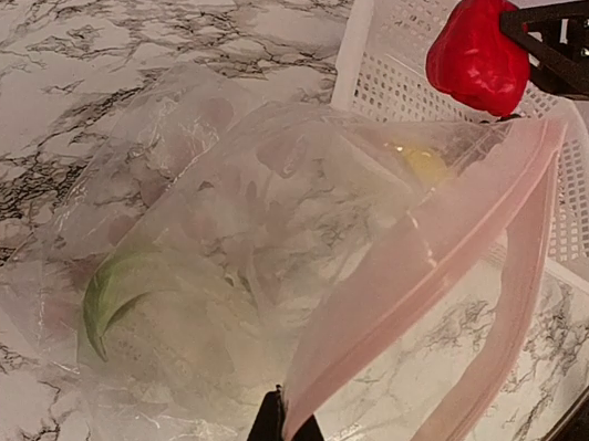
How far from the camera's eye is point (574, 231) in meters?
0.356

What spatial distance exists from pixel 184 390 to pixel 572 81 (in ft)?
1.100

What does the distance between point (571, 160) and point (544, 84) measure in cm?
20.5

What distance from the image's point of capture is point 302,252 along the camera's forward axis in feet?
0.971

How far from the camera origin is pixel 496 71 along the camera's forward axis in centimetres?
20.8

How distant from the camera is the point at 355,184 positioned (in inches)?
12.41

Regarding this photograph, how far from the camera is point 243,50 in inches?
13.14

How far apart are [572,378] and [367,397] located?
37.0 cm

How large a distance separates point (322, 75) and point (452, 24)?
163 millimetres

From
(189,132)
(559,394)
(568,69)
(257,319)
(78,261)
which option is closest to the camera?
(568,69)

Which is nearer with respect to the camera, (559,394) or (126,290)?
(126,290)

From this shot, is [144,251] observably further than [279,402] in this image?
Yes

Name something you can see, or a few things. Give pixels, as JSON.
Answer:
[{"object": "pink-tinted zipper", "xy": [419, 277]}]

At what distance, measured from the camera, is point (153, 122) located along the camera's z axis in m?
0.281

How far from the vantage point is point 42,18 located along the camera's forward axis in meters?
0.264

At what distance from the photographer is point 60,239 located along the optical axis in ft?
0.758

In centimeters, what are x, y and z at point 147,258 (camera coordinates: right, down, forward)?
(-10.3, 2.7, 24.9)

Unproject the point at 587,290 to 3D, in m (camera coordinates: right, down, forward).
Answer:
(0.288, 0.070, 0.286)
